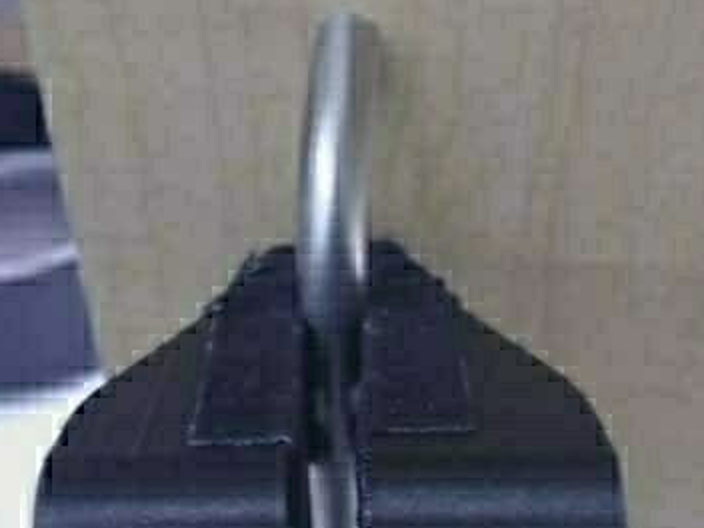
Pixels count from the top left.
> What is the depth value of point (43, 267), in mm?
I'd say 581 mm.
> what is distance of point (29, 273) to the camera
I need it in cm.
58.0 cm.
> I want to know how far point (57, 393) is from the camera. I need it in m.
0.642 m.
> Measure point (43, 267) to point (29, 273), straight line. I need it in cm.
It's about 0.7 cm.
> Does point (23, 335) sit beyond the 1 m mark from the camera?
No.
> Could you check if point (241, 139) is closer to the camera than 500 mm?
Yes.
